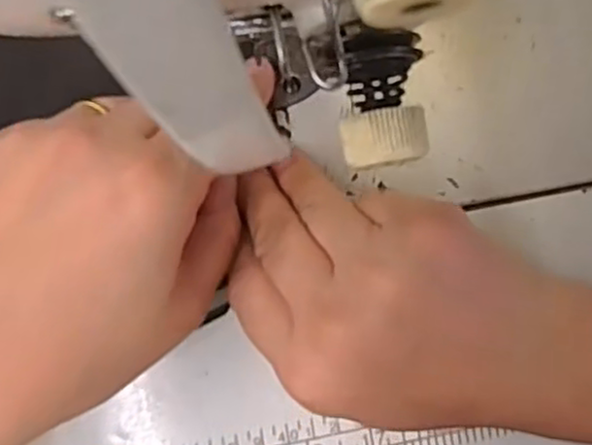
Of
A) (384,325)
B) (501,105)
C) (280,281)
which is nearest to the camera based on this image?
(384,325)

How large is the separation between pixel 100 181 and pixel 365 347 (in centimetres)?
9.1

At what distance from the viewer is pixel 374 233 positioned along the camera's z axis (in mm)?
222

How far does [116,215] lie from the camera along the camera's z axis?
0.213 m

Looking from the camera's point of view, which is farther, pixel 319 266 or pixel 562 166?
pixel 562 166

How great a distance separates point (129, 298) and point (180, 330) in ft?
0.079

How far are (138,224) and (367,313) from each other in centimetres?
7.2

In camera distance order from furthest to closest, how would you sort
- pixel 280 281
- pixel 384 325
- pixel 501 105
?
pixel 501 105 → pixel 280 281 → pixel 384 325

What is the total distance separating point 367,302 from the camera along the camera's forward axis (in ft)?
0.687

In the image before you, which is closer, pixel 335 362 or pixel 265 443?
pixel 335 362

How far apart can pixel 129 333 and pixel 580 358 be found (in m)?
0.146

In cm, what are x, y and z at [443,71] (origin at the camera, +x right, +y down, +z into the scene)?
(6.1, -6.3, 28.1)

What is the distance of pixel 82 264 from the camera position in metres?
0.211

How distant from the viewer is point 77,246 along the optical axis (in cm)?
21.2

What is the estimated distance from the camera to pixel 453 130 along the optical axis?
0.280 metres

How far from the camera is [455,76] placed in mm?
280

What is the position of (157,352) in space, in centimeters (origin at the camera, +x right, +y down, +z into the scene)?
(-4.2, 4.1, 23.3)

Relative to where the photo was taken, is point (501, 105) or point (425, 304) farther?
point (501, 105)

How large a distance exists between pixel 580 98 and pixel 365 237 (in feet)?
0.417

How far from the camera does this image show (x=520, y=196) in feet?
0.915

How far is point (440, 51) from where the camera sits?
0.281 metres

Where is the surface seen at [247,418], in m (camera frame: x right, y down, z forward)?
(-0.018, 0.078, 0.288)

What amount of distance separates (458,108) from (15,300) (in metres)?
0.173
